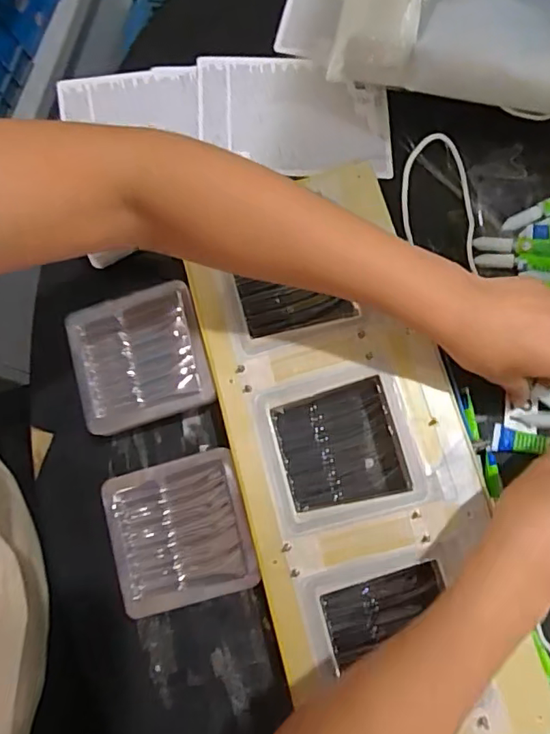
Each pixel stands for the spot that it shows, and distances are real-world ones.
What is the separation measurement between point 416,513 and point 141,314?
26.1 centimetres

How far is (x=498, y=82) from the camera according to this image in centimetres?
41.8

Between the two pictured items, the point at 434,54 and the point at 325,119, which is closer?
the point at 434,54

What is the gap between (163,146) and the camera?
305mm

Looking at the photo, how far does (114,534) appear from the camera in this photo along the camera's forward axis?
1.358 ft

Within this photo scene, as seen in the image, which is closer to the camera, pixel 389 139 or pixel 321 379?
pixel 321 379

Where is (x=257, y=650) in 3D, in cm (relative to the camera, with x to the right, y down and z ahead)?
(-1.3, 21.6, 41.1)

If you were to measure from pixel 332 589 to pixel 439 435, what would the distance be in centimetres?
13.3

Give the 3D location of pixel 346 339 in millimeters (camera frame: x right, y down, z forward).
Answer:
(54, -21, 409)

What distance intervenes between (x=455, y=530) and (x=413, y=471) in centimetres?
4.8

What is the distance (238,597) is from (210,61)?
0.453 meters

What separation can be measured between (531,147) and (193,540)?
43.2 centimetres

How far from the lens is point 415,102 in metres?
0.452

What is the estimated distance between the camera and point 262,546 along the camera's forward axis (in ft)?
1.285

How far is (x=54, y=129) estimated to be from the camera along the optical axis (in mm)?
285

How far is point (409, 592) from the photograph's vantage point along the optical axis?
1.253 feet

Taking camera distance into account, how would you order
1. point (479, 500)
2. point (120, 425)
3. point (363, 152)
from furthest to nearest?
point (363, 152) > point (120, 425) > point (479, 500)

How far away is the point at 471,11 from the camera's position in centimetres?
39.7

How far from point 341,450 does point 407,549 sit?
8.2 centimetres

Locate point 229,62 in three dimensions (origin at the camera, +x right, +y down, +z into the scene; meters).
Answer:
(-0.040, -0.269, 0.474)

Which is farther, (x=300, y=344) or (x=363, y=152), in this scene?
(x=363, y=152)

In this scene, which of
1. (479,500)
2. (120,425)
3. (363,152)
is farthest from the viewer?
(363,152)

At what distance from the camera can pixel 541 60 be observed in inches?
15.67
